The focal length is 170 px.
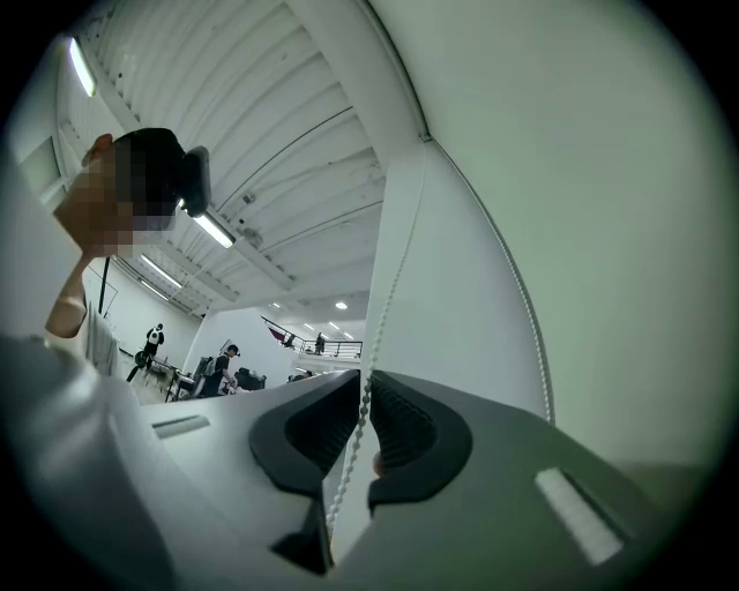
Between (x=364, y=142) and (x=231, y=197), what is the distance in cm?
139.2

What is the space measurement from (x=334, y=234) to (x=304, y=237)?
34.1 cm

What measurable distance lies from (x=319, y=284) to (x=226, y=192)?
1.450 m

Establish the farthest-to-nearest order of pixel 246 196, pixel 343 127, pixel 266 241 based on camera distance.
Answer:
pixel 266 241 → pixel 246 196 → pixel 343 127

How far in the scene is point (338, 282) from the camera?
2.018m

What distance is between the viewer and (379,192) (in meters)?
1.238

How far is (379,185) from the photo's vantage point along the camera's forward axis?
1.192 meters

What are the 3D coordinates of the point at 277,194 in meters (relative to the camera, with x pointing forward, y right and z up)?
(1.320, -0.793, 0.827)

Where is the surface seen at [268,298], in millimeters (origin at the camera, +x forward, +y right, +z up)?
(2522, -1568, -155)

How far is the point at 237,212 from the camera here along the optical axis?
1.496m

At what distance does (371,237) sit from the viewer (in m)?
1.607

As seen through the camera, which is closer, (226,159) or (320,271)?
(226,159)

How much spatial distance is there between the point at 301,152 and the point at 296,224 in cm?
69.7

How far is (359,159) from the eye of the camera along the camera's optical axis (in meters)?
1.050

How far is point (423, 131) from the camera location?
2.050 ft

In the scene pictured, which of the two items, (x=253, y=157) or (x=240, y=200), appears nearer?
(x=253, y=157)

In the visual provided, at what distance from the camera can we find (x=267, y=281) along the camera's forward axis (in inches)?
98.08

